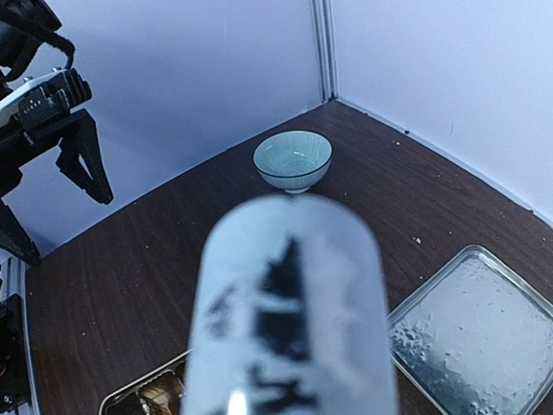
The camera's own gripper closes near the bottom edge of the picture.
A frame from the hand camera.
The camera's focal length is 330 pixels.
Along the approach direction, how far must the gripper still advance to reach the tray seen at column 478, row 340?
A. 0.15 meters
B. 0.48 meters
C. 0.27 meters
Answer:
A
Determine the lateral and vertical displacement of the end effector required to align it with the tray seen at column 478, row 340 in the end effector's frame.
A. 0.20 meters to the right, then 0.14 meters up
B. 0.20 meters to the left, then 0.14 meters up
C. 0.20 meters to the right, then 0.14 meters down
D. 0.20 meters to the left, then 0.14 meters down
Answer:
C
